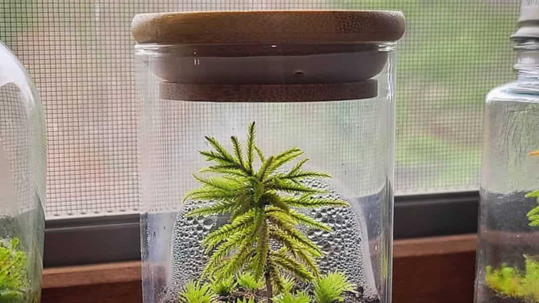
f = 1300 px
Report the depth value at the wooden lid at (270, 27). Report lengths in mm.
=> Looks like 424 mm.
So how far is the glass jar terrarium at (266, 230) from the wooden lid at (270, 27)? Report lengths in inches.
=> I'd say 2.7 in.
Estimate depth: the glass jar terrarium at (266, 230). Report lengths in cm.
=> Somewhere near 44.7 cm.
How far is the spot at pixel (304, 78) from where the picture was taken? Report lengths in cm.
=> I'd say 43.9 cm.
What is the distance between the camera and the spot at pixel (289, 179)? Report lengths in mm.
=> The camera is 452 mm from the spot at pixel (289, 179).
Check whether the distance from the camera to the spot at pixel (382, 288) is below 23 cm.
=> No
